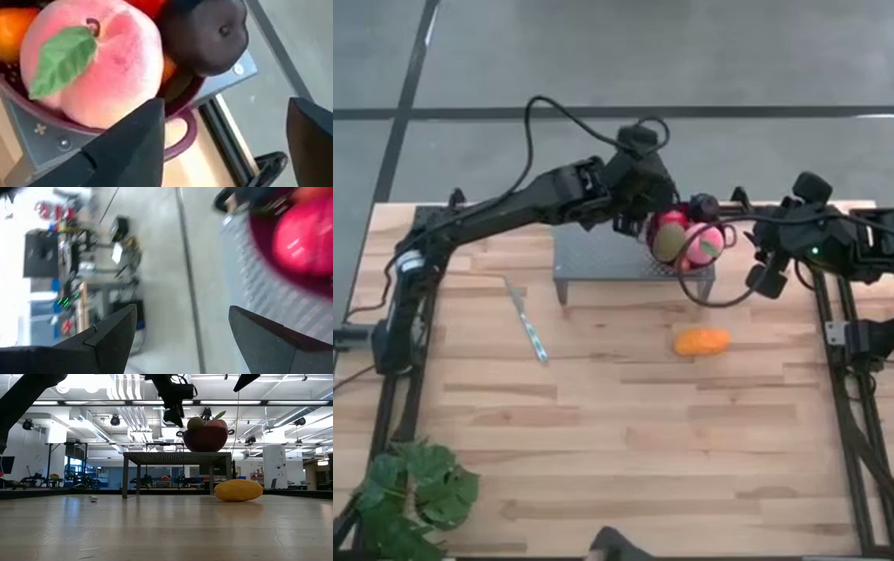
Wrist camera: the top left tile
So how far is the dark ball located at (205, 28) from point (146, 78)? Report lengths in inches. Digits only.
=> 1.9
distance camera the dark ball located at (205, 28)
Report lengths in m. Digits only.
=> 0.226
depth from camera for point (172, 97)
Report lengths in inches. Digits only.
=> 9.7
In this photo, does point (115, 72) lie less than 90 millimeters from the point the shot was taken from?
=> No.
